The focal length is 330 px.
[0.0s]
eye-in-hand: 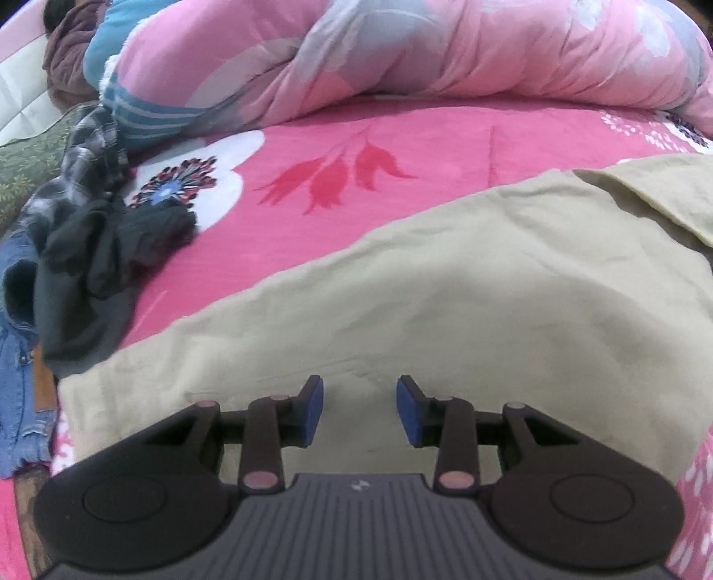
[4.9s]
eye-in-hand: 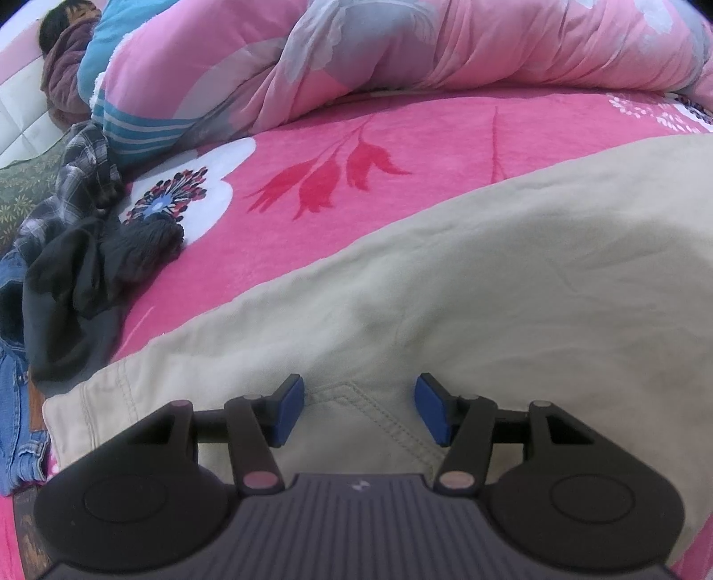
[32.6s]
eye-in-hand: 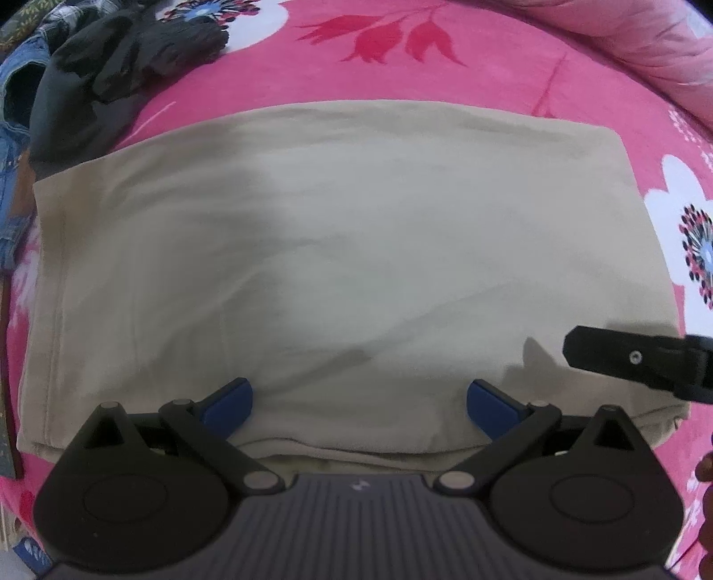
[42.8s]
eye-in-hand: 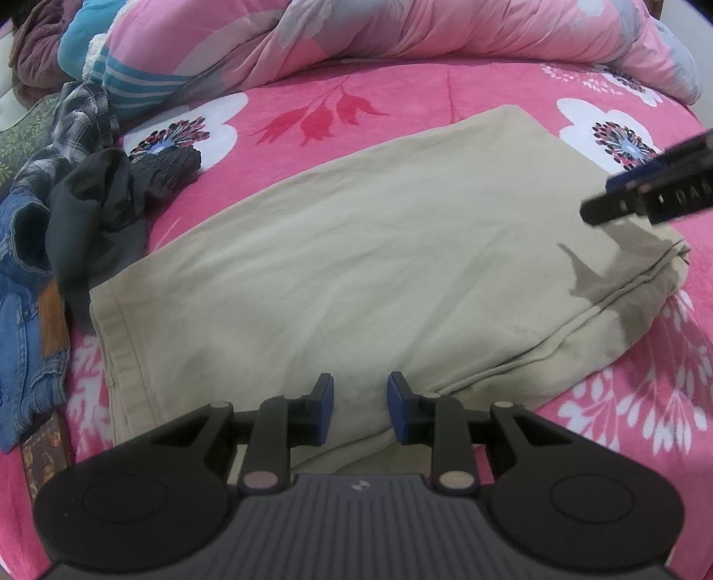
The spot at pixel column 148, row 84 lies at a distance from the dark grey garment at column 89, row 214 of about 25.2cm.
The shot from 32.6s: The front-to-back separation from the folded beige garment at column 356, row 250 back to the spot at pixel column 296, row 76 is 4.3cm.
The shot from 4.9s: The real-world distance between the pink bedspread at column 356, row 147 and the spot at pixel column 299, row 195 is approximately 8.2cm.
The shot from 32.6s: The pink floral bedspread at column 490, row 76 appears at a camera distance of 20.1cm.
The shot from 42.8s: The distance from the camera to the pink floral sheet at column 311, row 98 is 32.4cm.
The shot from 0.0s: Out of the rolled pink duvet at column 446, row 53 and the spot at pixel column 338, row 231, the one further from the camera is the rolled pink duvet at column 446, row 53.
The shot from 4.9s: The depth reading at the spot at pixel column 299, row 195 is 27.0cm.
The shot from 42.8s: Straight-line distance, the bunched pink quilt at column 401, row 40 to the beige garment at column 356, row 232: 32.9cm.
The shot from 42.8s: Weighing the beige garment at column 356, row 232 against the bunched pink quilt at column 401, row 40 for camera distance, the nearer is the beige garment.
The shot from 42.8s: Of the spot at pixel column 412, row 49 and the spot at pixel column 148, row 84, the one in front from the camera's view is the spot at pixel column 148, row 84.
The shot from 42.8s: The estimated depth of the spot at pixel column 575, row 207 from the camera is 20.7cm.
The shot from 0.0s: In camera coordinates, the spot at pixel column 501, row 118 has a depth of 35.6cm.
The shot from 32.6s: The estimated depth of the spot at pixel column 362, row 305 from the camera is 14.5cm.
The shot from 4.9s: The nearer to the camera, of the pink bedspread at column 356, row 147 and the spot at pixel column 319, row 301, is the spot at pixel column 319, row 301.
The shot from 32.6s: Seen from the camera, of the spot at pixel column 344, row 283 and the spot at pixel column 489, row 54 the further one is the spot at pixel column 489, row 54.
